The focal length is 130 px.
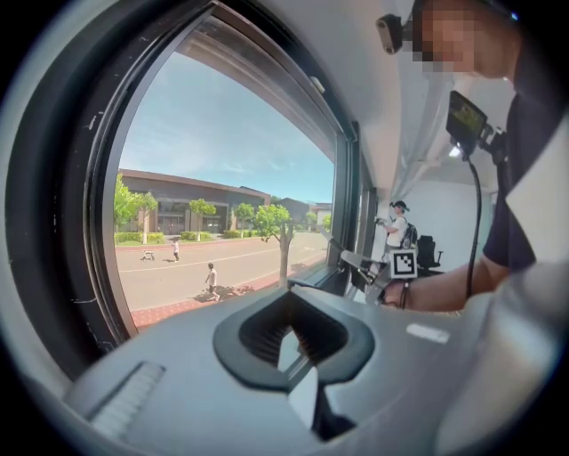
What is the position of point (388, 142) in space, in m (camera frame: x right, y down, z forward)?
(0.697, -0.553, 0.690)

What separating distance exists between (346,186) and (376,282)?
0.491m

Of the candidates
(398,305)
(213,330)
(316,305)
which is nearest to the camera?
(213,330)

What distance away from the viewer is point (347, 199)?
62.2cm

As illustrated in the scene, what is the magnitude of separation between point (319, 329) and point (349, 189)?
2.195 feet

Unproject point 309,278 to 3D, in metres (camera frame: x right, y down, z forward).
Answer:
(0.100, 0.217, 0.513)

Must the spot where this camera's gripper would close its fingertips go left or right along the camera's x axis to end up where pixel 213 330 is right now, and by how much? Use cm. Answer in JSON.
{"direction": "left", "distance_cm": 4.2}

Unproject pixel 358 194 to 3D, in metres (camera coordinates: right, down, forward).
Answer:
(0.376, -0.153, 0.626)

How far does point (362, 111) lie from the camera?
507 millimetres

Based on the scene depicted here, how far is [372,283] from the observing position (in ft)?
0.914

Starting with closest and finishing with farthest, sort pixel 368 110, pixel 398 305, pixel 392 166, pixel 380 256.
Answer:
pixel 398 305
pixel 368 110
pixel 392 166
pixel 380 256

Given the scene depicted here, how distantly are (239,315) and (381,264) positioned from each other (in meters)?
0.334

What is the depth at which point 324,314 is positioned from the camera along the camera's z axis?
67 mm

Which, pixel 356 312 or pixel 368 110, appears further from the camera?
pixel 368 110

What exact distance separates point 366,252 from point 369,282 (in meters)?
2.152

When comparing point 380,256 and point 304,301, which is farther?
point 380,256

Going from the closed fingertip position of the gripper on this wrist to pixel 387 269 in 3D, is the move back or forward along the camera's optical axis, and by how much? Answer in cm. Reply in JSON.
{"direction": "forward", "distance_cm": 14.8}

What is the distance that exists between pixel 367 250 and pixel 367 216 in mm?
589

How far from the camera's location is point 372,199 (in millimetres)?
1991

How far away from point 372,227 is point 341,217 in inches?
73.68

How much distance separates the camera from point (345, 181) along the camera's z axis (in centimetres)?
62.1

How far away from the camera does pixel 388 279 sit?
0.822 ft

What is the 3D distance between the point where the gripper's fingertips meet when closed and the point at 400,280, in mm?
296

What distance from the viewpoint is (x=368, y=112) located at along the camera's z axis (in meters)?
0.499

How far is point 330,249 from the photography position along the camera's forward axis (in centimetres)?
66.5

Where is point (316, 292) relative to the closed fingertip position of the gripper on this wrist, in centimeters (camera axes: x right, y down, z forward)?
(1.6, -0.3, -1.8)

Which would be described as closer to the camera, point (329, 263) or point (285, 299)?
point (285, 299)
